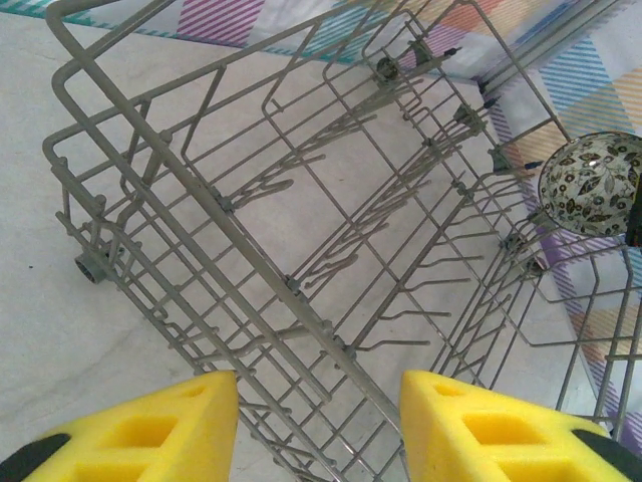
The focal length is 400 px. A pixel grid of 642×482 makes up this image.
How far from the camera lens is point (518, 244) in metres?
0.604

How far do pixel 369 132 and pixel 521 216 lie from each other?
323 millimetres

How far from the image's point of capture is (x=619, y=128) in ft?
2.054

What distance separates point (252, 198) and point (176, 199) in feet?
0.251

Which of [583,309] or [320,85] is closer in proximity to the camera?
[320,85]

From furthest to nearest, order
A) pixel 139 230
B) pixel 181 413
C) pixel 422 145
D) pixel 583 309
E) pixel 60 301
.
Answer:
pixel 583 309 → pixel 422 145 → pixel 139 230 → pixel 60 301 → pixel 181 413

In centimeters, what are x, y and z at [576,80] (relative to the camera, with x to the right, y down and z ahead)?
(44.6, -27.6, 66.5)

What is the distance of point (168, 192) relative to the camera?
0.378 m

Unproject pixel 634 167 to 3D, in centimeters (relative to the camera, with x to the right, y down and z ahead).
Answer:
(30.2, -7.1, 36.9)

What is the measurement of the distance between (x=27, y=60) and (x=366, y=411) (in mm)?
469

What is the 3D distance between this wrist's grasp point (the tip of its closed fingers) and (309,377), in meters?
0.088

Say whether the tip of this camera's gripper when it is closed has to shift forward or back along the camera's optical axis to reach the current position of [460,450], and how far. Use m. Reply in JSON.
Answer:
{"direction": "back", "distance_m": 0.035}

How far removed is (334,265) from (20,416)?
0.300m

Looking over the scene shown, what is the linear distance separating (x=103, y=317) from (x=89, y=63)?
248 mm

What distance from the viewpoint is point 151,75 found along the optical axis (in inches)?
16.16

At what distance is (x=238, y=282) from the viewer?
38.7 cm

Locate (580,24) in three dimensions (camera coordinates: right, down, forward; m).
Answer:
(0.429, -0.352, 0.631)

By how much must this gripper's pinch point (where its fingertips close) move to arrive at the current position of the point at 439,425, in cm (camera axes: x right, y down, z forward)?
(2.0, -0.5, -2.8)

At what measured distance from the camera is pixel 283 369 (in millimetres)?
380

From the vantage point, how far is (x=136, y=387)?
12.50 inches

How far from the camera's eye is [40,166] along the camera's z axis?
333 mm

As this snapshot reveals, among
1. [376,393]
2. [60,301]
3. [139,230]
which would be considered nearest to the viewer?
[376,393]

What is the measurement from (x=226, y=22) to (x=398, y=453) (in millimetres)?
516

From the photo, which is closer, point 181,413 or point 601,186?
point 181,413

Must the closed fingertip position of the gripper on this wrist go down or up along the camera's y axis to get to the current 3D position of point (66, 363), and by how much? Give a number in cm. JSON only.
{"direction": "down", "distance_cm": 5.7}

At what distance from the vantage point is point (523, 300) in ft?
1.975

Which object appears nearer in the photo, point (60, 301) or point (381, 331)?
point (60, 301)
